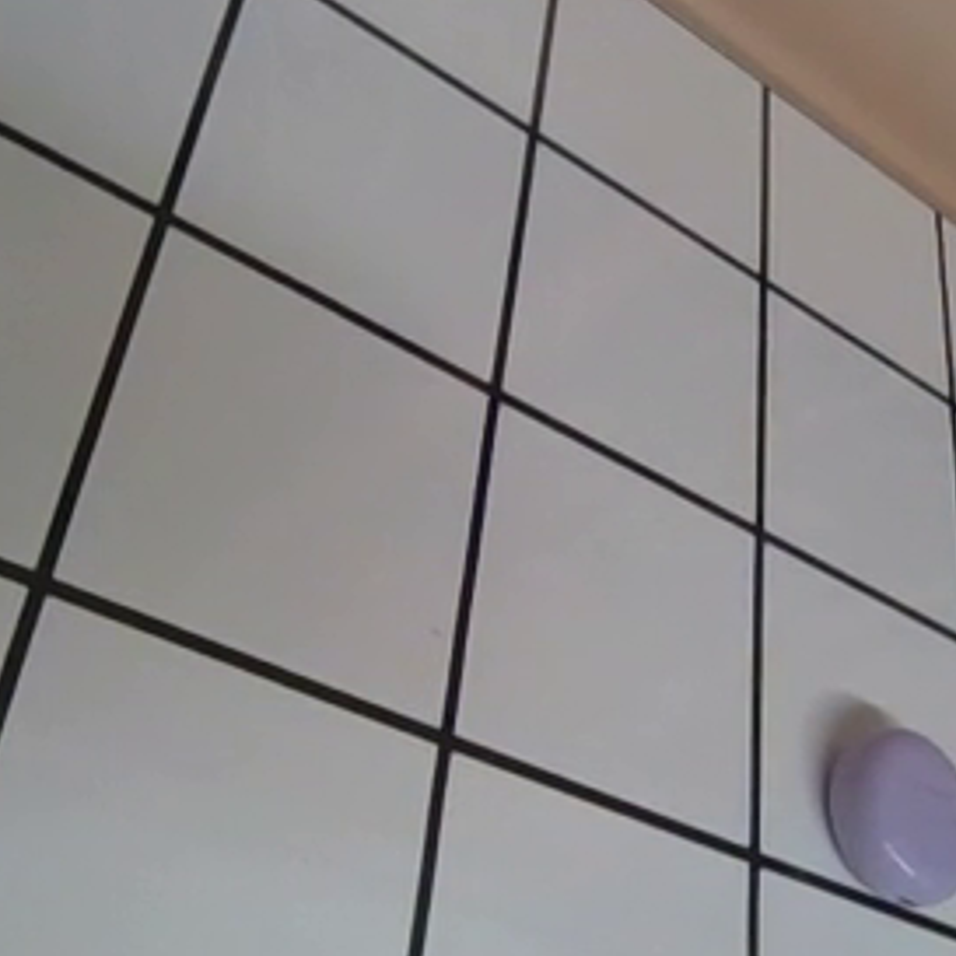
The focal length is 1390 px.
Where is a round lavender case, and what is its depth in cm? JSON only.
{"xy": [901, 810], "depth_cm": 38.1}
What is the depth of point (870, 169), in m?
0.554
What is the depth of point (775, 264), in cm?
48.5
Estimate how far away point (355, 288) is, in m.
0.360
